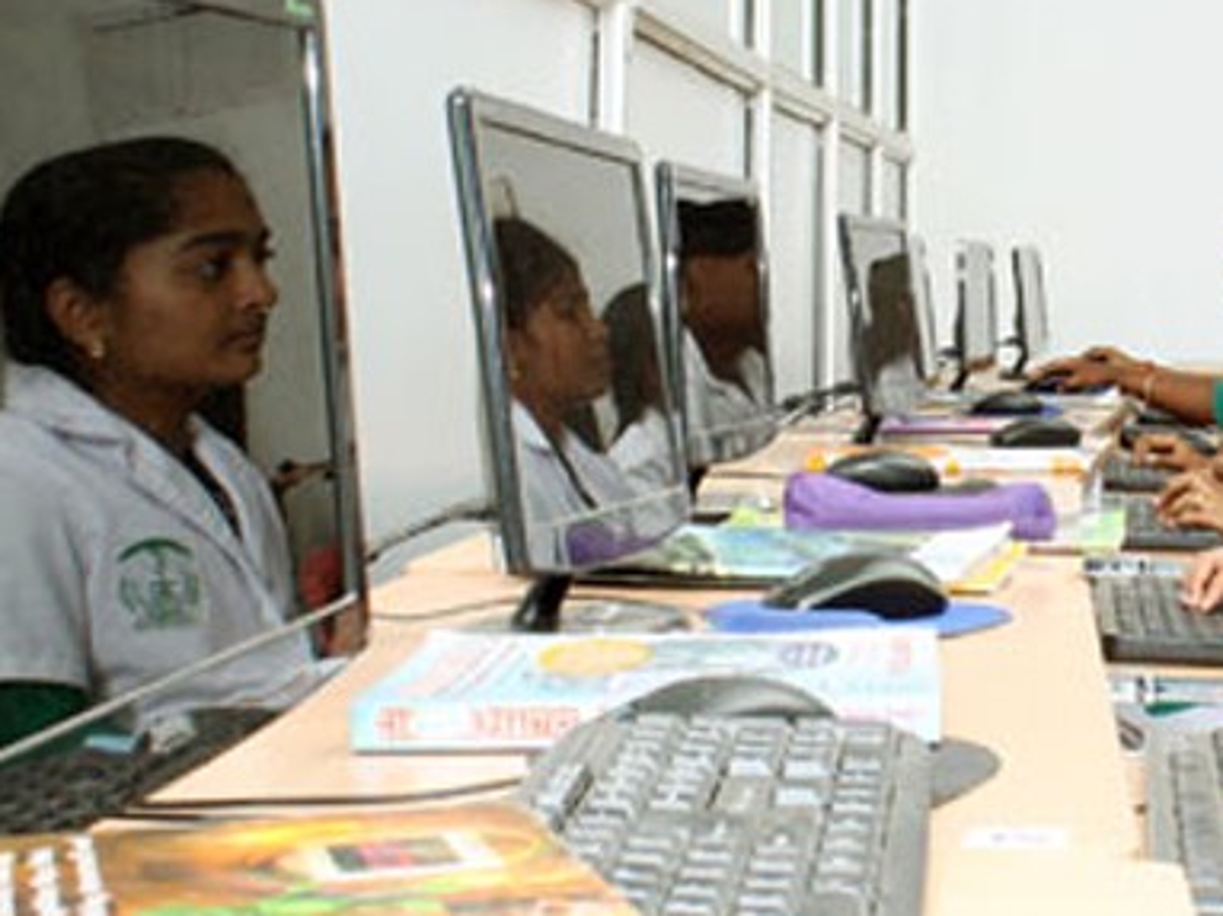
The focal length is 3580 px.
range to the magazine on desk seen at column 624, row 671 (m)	1.56
